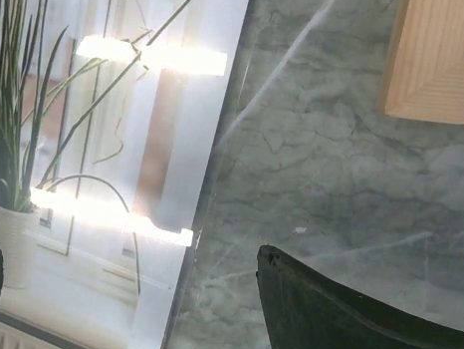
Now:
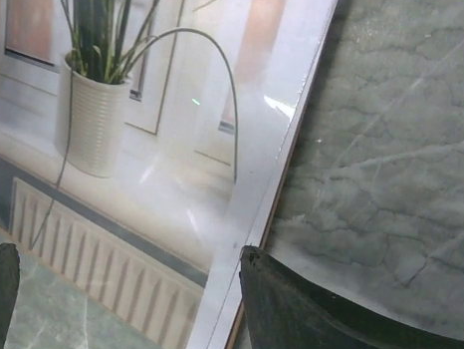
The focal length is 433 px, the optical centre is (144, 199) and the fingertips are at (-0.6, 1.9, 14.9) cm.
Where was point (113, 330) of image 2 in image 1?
out of view
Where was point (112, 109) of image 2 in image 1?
[22, 232]
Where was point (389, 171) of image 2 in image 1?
[244, 281]
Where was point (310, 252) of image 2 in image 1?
[195, 338]
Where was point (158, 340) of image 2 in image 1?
out of view
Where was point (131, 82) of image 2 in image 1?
[40, 212]
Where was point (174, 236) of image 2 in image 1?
[90, 334]
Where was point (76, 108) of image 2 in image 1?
out of view
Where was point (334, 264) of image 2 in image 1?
[213, 346]
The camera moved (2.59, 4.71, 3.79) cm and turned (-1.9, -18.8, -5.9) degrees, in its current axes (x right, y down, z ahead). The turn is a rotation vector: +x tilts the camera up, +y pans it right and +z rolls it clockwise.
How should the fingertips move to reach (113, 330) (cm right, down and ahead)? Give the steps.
Match in image 1: out of view, so can't triangulate
Depth ≈ 23.6 cm
Right of the camera = (x − centre x) × depth / focal length = (113 − 144) × 23.6 / 433 = -1.7 cm
Down from the camera = (y − centre y) × depth / focal length = (330 − 199) × 23.6 / 433 = 7.1 cm
Offset = (right, down, depth) − fingertips = (-1.7, 7.1, 23.6) − (-0.6, 1.9, 14.9) = (-1.1, 5.2, 8.7) cm
Is that point where the fingertips would close? no
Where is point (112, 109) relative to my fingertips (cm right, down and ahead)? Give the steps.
Match in image 1: (22, 232)
Lens distortion: small
Without the rotation = (22, 232) rotated by (1.9, 18.8, 5.9) degrees = (165, 212)
Parallax in y = 212 − 109 = 103 px
Pixels from centre = 212 − 199 = 13 px
Depth = (focal length × move down − pixels from centre × move ahead) / parallax = (433 × 4.71 − 13 × 3.79) / 103 = (2039.43 − 49.27) / 103 = 1990.16 / 103 = 19.3 cm
Right of the camera = (x − centre x) × depth / focal length = (112 − 144) × 19.3 / 433 = -1.4 cm
Down from the camera = (y − centre y) × depth / focal length = (109 − 199) × 19.3 / 433 = -4.0 cm
Offset = (right, down, depth) − fingertips = (-1.4, -4.0, 19.3) − (-0.6, 1.9, 14.9) = (-0.8, -5.9, 4.4) cm
Is that point where the fingertips would close? no
